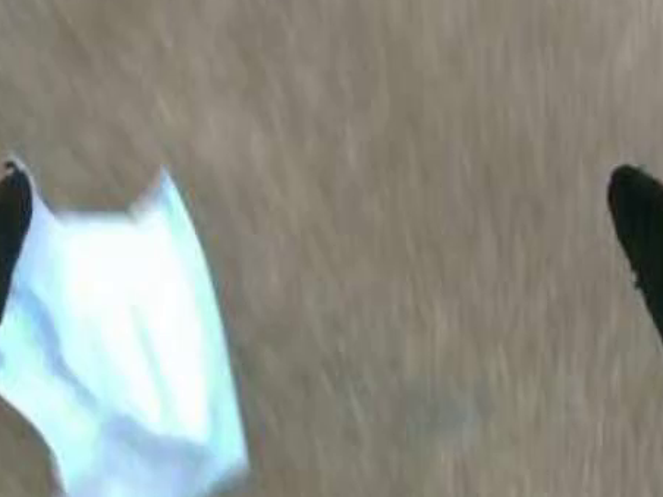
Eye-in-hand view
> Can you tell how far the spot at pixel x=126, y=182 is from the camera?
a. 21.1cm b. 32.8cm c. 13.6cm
b.
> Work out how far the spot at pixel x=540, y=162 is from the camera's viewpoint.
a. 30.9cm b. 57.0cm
a.
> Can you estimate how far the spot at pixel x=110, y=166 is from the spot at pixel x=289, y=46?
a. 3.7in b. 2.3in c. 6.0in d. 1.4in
a.
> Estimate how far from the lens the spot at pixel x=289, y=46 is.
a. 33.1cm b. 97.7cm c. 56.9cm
a.
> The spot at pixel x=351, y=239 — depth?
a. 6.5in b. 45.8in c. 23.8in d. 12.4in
d.
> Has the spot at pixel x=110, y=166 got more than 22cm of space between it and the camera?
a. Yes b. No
a.
